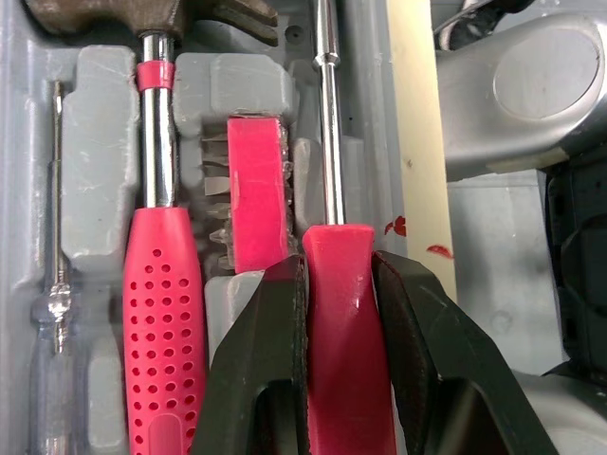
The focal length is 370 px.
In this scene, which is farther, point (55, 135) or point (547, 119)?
point (547, 119)

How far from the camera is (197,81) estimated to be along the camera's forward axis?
0.107m

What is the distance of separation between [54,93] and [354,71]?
0.088m

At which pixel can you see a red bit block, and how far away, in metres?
(259, 189), 0.106 metres

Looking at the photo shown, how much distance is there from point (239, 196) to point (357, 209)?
35mm

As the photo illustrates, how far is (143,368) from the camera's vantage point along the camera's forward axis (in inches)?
3.90

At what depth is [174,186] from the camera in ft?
0.352

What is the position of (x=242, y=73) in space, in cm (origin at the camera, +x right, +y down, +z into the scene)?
(-1.9, -4.6, 11.0)

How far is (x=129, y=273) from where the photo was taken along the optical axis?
0.101 m

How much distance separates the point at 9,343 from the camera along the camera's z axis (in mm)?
96

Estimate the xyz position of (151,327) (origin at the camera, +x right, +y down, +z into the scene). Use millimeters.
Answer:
(-42, 27, 100)

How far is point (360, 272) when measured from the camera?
0.089 metres

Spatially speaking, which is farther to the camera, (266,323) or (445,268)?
(445,268)

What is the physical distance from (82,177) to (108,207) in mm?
11

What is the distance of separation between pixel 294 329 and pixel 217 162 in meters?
0.065

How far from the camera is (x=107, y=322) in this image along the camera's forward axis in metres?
0.108

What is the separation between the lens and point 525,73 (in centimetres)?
21.8
